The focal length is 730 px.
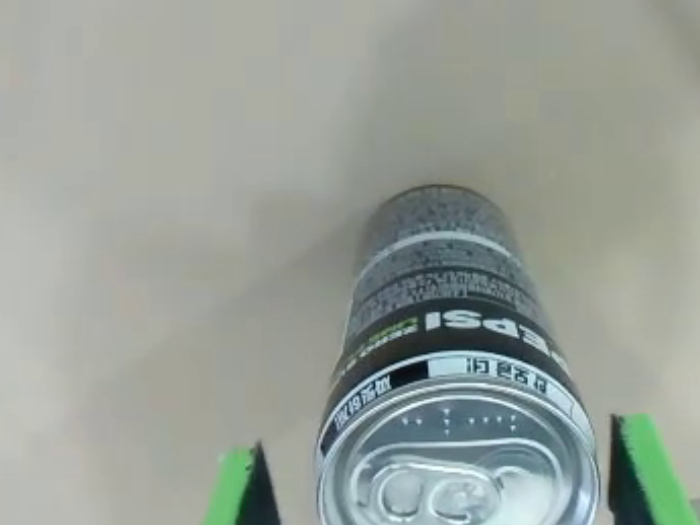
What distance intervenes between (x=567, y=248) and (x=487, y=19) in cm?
8.6

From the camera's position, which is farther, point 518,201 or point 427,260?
point 518,201

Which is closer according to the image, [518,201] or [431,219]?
[431,219]

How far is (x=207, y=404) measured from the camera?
288 millimetres

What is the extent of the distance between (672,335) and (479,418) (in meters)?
0.172

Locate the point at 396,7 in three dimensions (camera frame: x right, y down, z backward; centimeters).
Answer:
(1.4, -8.4, -23.1)

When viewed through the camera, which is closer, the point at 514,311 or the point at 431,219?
the point at 514,311

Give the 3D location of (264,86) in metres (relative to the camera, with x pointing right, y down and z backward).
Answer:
(-0.030, -0.060, -0.243)

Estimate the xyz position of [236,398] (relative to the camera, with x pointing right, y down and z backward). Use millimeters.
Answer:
(-46, 54, -285)

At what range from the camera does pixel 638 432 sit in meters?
0.131

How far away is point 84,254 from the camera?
0.884 feet

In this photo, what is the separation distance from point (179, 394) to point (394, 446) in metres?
0.179

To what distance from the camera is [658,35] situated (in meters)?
0.227

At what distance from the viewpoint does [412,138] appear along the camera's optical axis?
0.807 feet

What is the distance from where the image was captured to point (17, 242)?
0.885 feet

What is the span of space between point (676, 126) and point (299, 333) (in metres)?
0.157

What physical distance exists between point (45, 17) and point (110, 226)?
0.265ft

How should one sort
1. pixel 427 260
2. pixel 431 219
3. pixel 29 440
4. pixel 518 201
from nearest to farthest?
1. pixel 427 260
2. pixel 431 219
3. pixel 518 201
4. pixel 29 440

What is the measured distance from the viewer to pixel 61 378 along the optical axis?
0.289 metres

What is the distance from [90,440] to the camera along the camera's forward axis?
0.299 metres

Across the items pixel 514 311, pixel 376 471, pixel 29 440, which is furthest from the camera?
pixel 29 440

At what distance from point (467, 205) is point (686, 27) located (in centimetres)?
10.0

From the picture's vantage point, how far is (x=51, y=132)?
25.4cm
